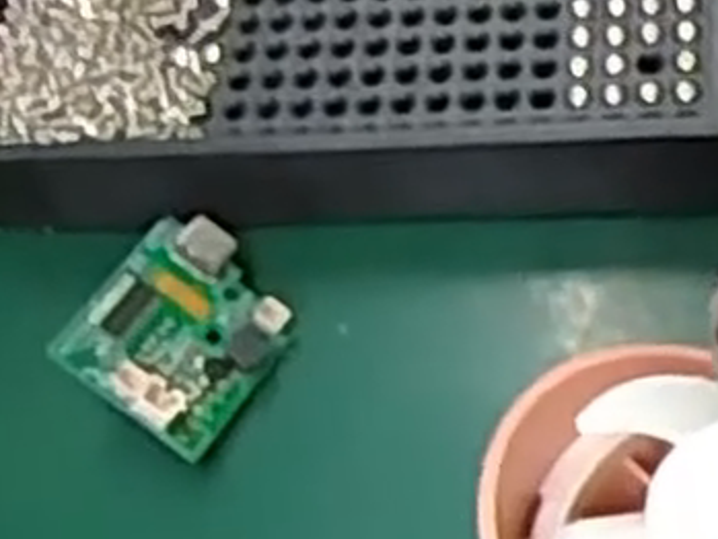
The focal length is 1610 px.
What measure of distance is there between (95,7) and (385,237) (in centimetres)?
6.8

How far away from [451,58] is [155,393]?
75 millimetres

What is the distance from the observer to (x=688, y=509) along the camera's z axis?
188 millimetres

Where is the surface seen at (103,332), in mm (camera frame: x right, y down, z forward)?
(-40, 10, 260)

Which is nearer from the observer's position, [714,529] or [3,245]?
[714,529]

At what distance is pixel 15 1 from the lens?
0.295 m

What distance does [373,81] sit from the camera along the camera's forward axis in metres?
0.274

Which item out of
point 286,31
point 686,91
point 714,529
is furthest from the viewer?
point 286,31

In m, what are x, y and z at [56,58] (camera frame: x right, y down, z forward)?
(-0.053, -0.037, 0.288)

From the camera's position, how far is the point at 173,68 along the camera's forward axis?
0.926ft

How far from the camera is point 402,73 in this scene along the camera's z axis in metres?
0.273

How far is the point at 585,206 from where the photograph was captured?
0.870 ft

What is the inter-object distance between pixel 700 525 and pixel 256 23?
13.6cm

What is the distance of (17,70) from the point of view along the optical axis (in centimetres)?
28.9

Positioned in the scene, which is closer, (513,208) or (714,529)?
(714,529)

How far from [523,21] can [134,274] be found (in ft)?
0.254

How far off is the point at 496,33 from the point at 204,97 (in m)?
0.051

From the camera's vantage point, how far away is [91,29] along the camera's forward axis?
0.289m

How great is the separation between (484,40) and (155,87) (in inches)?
2.26

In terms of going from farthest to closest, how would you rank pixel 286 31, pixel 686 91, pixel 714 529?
pixel 286 31 > pixel 686 91 > pixel 714 529

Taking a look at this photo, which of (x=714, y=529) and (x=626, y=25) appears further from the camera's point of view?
(x=626, y=25)

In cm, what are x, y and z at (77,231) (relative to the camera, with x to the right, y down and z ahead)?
(-4.9, -0.7, 28.8)

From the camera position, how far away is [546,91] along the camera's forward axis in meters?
0.264
